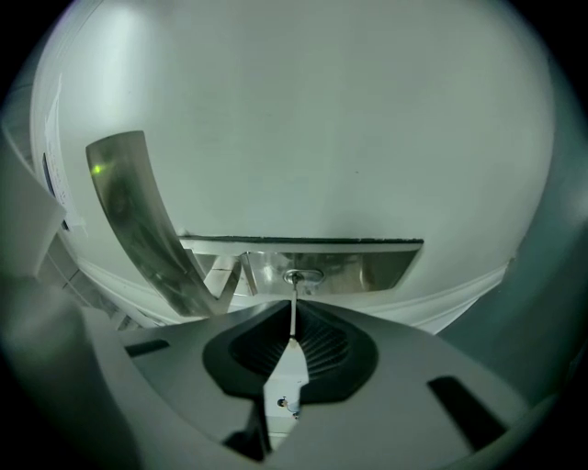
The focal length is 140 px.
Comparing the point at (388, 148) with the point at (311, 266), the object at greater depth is the point at (311, 266).
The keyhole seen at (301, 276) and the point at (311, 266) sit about 16 millimeters from each other.
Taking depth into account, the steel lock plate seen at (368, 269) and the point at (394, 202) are 69 millimeters apart.
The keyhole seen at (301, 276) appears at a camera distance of 131 millimeters.
